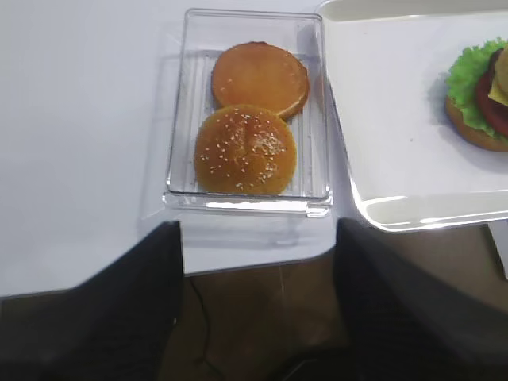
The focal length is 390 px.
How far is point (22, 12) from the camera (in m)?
0.433
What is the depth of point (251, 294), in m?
1.099
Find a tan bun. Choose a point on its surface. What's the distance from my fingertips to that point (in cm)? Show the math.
Where the fingertips would meet: at (258, 261), depth ≈ 12.1 cm
Tan bun: at (246, 147), depth ≈ 32.7 cm
Forward = object depth - fingertip depth = 32.7 - 12.1 = 20.6 cm
Right of the fingertips ≈ -0.8 cm
Down from the fingertips ≈ -4.9 cm
Straight-line distance = √(forward² + right² + down²) = √(20.6² + (-0.8)² + (-4.9)²) = 21.2 cm
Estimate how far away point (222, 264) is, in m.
0.333
